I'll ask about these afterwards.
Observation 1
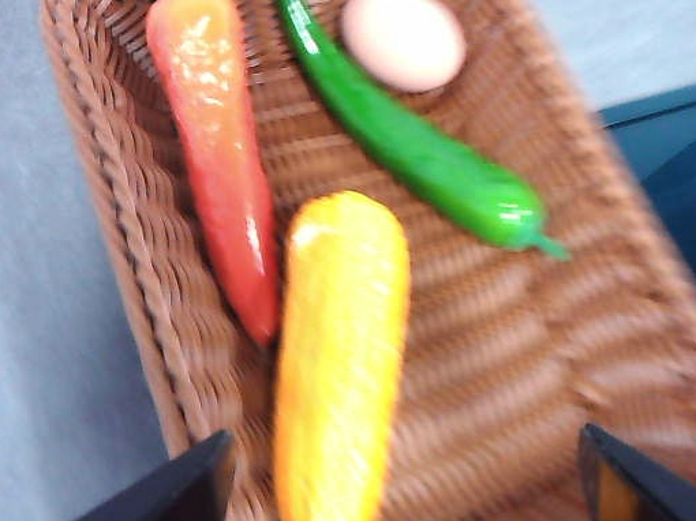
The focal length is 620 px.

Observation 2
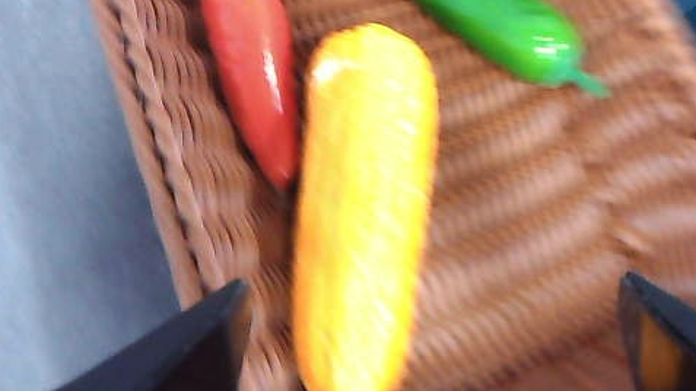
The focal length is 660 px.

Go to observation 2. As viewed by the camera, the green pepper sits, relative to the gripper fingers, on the right.
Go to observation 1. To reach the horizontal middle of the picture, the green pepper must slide left.
